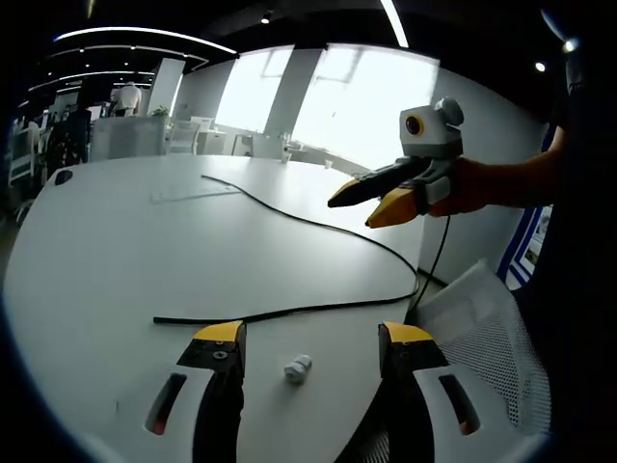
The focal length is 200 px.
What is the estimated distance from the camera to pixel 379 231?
2.353 ft

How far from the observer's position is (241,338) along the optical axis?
0.095 m

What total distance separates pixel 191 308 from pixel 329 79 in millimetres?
3439

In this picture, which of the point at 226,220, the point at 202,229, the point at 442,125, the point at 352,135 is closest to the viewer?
the point at 442,125

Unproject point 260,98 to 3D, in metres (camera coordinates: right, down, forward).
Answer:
(-1.011, -2.671, 3.315)

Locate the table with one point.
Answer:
(97, 251)

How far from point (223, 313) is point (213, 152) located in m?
3.893

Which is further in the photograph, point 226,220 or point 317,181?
point 317,181

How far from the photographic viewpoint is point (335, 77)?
245.8 cm

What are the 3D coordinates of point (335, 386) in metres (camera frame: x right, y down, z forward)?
(0.026, 0.171, 0.182)

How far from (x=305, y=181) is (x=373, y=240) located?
0.606m

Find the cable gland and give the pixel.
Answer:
[297, 367]

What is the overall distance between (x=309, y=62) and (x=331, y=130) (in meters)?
1.460

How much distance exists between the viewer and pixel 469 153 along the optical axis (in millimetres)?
1653

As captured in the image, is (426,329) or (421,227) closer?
(426,329)

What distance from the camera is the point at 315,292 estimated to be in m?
0.323

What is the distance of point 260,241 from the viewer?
407 millimetres

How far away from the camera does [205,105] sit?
13.575ft

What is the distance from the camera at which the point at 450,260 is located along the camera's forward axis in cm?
201.7
